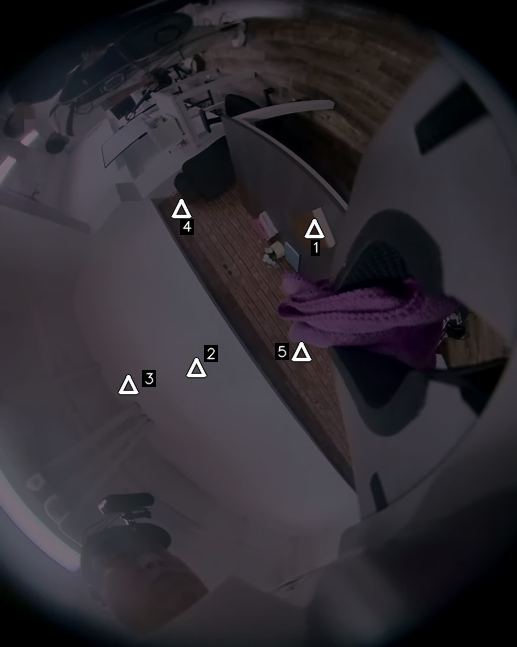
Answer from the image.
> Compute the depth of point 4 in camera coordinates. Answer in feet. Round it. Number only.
4
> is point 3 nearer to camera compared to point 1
No
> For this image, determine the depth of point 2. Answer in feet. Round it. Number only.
4
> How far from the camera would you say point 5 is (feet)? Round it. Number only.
4
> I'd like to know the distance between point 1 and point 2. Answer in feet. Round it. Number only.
4
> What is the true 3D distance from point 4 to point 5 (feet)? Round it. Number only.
6
